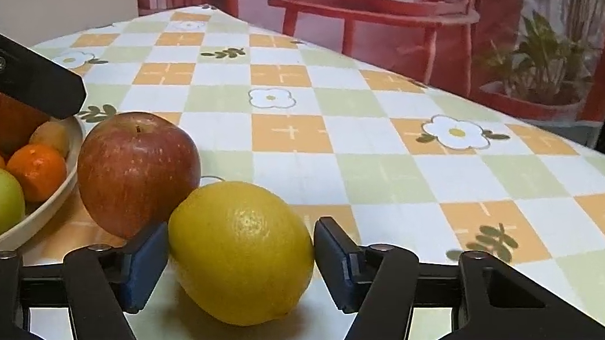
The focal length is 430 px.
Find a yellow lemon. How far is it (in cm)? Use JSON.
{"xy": [241, 252], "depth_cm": 12.9}
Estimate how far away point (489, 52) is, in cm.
84.8
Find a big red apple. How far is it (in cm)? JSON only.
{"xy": [139, 171], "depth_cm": 18.4}
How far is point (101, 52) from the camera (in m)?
0.463
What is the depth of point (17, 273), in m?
0.076
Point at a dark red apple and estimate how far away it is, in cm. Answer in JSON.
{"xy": [3, 119], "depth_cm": 24.1}
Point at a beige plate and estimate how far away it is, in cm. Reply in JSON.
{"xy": [53, 203], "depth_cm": 19.9}
